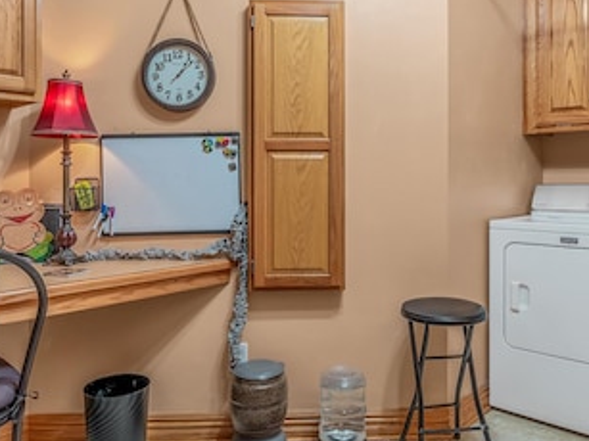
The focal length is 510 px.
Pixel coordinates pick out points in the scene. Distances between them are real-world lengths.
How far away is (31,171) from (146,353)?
3.04ft

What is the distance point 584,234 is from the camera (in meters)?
2.20

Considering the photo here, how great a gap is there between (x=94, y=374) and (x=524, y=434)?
6.27ft

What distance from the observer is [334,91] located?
2.09m

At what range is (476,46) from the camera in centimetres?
237

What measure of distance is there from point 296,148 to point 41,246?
43.7 inches

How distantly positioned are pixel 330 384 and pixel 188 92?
138 centimetres

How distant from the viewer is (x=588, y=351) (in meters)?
2.22

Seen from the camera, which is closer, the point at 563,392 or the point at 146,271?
the point at 146,271

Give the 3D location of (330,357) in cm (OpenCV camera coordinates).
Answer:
(16, 59, 228)

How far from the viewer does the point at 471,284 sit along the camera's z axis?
8.02 ft

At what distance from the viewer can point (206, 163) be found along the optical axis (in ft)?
7.20

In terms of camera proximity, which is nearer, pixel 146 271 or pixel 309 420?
pixel 146 271

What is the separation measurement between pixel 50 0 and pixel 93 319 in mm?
1378

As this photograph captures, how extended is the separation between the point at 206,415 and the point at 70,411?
0.59 metres

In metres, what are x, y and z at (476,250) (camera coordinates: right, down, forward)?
(0.88, 0.14, 2.46)

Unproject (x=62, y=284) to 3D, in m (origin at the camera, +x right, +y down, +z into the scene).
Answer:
(-0.76, 0.20, 1.74)

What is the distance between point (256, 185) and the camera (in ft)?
7.00

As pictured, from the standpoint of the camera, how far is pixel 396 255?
2255 mm

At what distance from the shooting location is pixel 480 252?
97.7 inches
